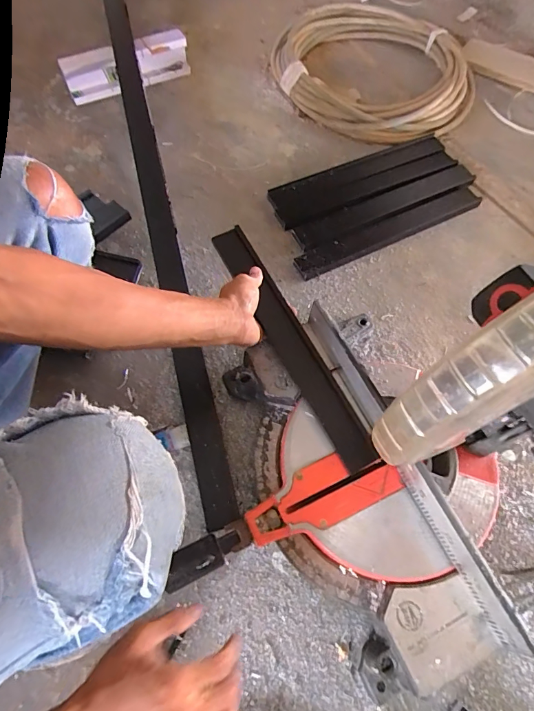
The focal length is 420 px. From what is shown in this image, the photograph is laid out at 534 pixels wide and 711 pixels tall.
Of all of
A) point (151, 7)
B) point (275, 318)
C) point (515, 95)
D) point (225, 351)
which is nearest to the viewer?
point (275, 318)

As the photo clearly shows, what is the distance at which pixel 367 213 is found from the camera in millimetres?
767

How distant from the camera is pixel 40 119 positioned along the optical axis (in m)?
0.879

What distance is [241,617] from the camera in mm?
507

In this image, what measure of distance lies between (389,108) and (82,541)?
0.934 meters

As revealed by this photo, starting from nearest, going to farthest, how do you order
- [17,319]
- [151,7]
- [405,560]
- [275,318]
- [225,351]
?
[17,319], [405,560], [275,318], [225,351], [151,7]

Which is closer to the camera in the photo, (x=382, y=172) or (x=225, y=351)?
(x=225, y=351)

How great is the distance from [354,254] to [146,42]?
66.9 centimetres

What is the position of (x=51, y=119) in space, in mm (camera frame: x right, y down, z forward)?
(-457, -501, 879)

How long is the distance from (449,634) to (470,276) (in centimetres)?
54.6

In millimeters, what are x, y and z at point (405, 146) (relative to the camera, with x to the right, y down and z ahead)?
(283, -428, 847)

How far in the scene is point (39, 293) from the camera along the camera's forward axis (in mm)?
362

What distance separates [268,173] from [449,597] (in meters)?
0.749

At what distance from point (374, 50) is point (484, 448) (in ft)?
3.381

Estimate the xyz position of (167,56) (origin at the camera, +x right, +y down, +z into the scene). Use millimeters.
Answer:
(-219, -660, 916)

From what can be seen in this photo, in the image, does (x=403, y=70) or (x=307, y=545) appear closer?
(x=307, y=545)

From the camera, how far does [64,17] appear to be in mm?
1098

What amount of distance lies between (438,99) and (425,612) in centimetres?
90.0

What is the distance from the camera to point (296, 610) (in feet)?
1.673

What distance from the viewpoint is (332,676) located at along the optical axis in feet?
1.582

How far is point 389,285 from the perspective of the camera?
0.726 meters

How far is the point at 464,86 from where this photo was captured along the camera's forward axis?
0.878 metres

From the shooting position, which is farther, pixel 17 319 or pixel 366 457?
pixel 366 457
